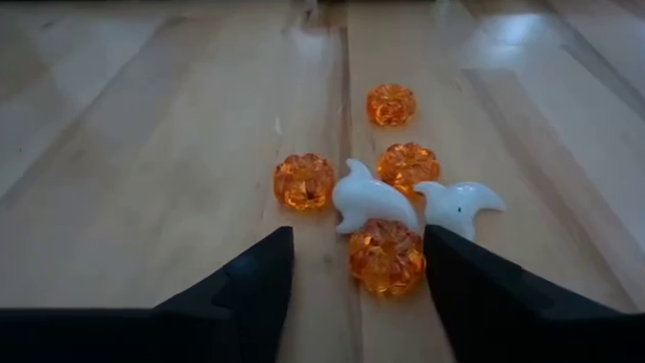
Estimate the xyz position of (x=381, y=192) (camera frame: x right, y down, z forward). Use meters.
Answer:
(0.020, 0.004, 0.115)

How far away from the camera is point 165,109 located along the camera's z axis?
0.173 m

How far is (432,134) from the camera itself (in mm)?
151

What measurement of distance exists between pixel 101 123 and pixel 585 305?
0.196m

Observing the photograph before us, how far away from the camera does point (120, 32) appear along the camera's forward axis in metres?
0.242

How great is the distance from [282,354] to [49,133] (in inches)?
6.15

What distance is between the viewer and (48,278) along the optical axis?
10.9cm

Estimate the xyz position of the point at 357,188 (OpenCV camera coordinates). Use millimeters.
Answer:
(12, 2, 116)

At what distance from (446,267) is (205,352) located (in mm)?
64

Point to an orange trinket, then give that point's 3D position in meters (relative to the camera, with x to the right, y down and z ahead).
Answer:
[385, 255], at (0.019, 0.022, 0.100)

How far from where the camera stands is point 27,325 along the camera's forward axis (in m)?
0.036

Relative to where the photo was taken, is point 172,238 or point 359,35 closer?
point 172,238

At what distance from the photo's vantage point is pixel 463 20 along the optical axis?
0.775 feet

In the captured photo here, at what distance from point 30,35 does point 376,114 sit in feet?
0.850

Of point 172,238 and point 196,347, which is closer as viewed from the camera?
point 196,347

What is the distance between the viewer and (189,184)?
0.444 ft

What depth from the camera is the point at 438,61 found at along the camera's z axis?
0.196 meters

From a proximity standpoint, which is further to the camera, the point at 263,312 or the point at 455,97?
the point at 455,97
